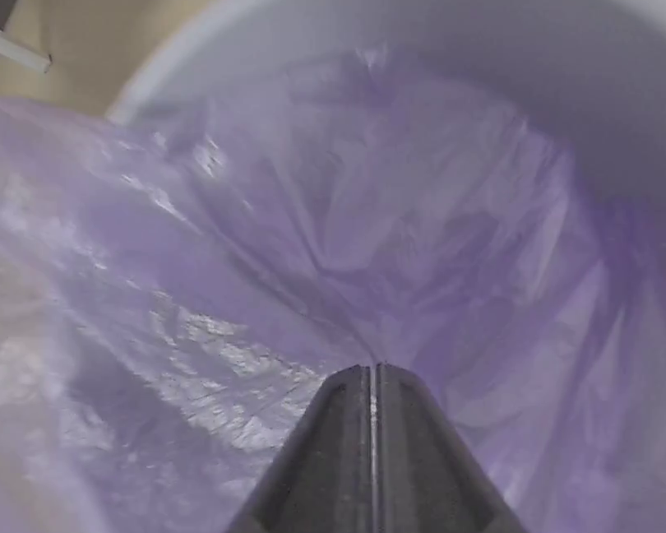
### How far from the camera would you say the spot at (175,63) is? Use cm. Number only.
12.2

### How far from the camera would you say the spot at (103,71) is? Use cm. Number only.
50.5

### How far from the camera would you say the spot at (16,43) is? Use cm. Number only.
51.9

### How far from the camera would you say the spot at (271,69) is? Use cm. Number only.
12.7

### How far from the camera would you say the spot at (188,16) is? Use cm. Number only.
44.3

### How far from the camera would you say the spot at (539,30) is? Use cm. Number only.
9.3

